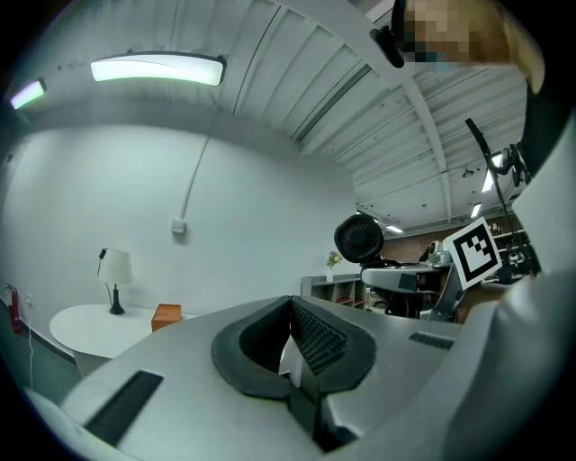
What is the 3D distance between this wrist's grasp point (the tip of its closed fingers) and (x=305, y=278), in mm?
1117

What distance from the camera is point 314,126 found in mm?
1310

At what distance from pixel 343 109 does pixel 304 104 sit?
0.40 m

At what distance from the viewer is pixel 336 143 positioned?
5.062ft

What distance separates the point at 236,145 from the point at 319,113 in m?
0.93

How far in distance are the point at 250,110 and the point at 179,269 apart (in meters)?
1.61

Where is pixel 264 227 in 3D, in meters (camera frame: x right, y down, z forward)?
(-0.209, -0.016, 1.124)

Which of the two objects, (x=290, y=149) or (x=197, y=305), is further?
(x=290, y=149)

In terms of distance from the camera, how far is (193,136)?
0.92m

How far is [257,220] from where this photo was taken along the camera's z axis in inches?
43.64

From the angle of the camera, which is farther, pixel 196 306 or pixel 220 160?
pixel 220 160

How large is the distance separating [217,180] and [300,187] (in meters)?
0.81

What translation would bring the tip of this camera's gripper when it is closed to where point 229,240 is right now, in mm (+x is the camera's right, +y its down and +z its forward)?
(-456, 34, 852)

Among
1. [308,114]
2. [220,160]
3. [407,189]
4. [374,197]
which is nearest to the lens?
[220,160]

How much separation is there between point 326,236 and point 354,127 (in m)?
1.32

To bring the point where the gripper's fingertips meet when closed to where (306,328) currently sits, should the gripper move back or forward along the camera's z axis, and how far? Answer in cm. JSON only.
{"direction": "back", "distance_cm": 2.8}

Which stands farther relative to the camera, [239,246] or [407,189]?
[407,189]

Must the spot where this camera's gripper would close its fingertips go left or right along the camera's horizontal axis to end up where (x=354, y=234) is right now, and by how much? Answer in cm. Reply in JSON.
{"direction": "right", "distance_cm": 9.0}

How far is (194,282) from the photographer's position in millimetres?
789

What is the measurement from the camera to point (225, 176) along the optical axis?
1029 millimetres

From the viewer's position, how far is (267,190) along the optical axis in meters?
1.21

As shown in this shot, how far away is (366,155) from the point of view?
1.68 meters

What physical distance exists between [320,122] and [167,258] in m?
1.84

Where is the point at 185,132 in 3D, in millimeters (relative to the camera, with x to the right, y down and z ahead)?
(-928, -870, 889)

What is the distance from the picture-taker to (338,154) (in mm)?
1731

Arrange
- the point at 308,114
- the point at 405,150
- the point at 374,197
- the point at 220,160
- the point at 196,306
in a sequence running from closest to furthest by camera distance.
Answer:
the point at 196,306 → the point at 220,160 → the point at 308,114 → the point at 405,150 → the point at 374,197

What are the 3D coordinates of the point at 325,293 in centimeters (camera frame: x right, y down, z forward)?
(37.4, 65.9, 129.6)
